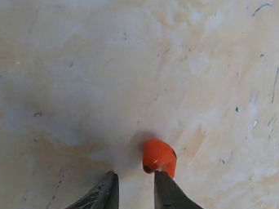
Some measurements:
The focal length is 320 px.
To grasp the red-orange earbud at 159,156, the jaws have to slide right.
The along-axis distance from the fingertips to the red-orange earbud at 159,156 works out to 0.5 cm.
